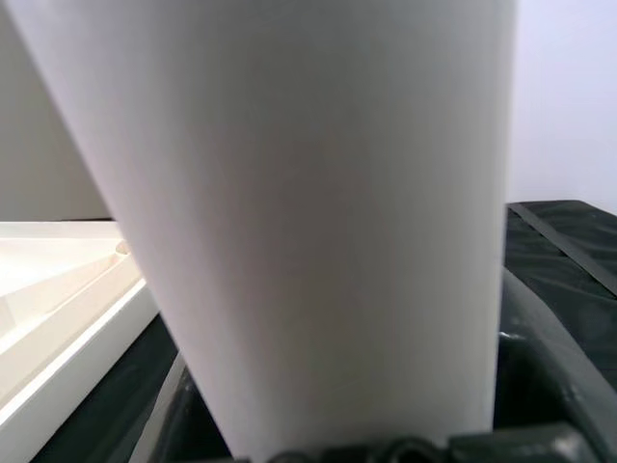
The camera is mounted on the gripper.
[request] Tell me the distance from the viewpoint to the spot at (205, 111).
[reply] Approximately 0.045 m.
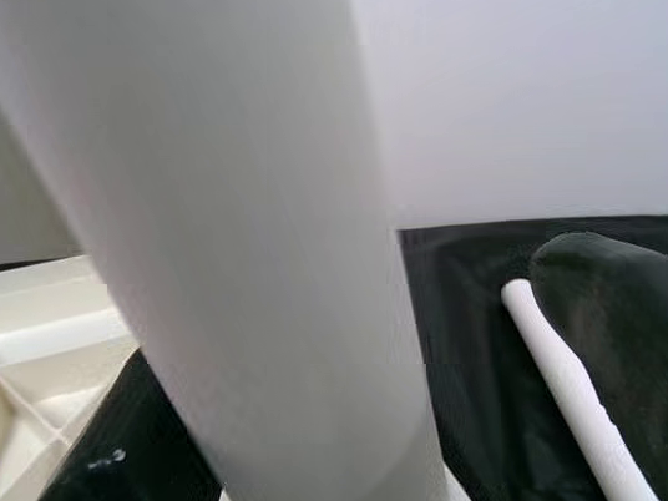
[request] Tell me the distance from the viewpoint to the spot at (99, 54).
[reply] Approximately 0.039 m.
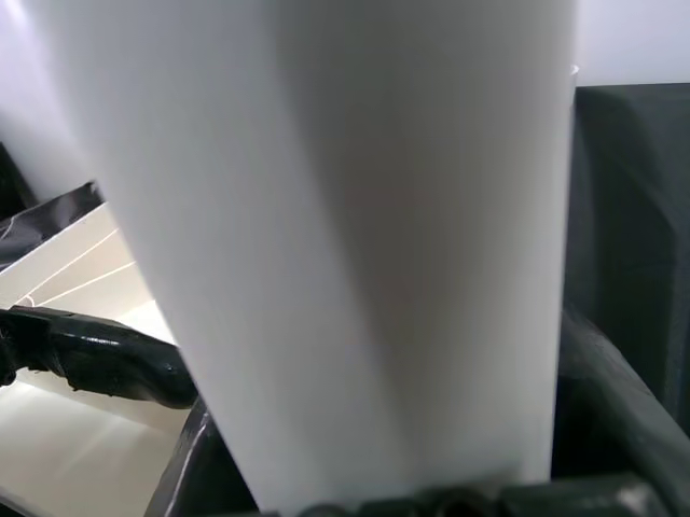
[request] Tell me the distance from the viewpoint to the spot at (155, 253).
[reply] Approximately 0.053 m.
